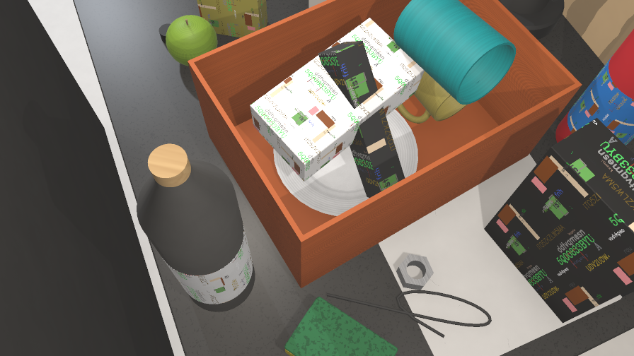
<question>How much deeper does the box at (x=373, y=130) sit in the image than the spot at (x=223, y=276)?</question>
<answer>around 4.0 inches</answer>
<question>How much deeper does the spot at (x=68, y=132) sit in the image than the spot at (x=458, y=177)?</question>
<answer>around 14.5 inches</answer>
<question>How much deeper does the spot at (x=353, y=202) sit in the image than the mug at (x=454, y=47)?</question>
<answer>around 5.7 inches</answer>
<question>How much deeper does the spot at (x=293, y=128) sit in the image than the spot at (x=615, y=227)?</question>
<answer>around 4.8 inches</answer>
<question>is the camera less than 40 inches away from the spot at (x=45, y=276)
Reply YES or NO.</question>
<answer>YES</answer>
<question>Judging from the image, how far is the spot at (x=353, y=202) from the box at (x=373, y=130)?</question>
<answer>around 4.5 inches</answer>
